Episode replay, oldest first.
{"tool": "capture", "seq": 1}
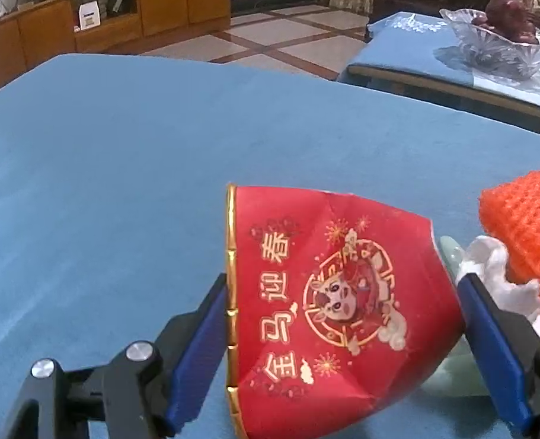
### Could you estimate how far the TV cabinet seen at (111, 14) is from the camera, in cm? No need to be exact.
228

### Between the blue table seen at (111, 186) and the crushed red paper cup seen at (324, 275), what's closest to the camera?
crushed red paper cup

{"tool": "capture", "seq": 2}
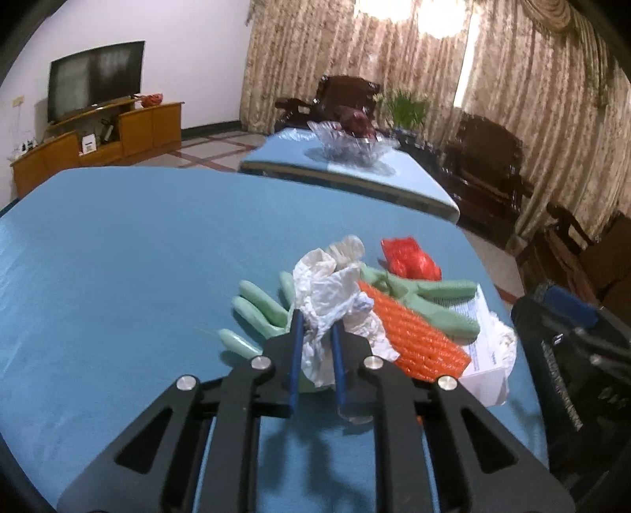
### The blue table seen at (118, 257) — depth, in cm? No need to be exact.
23

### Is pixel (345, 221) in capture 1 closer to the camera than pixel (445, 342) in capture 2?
Yes.

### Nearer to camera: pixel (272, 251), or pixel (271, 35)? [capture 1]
pixel (272, 251)

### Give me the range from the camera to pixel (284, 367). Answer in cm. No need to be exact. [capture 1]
10

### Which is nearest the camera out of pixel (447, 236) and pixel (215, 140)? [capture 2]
pixel (447, 236)

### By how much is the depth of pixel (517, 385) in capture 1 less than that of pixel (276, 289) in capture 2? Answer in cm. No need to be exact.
18

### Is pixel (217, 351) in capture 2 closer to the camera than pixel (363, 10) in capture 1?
Yes.

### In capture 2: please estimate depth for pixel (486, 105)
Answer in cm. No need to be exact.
167

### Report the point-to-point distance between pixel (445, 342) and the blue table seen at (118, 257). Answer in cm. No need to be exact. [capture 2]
35

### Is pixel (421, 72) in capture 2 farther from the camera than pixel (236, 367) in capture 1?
Yes.

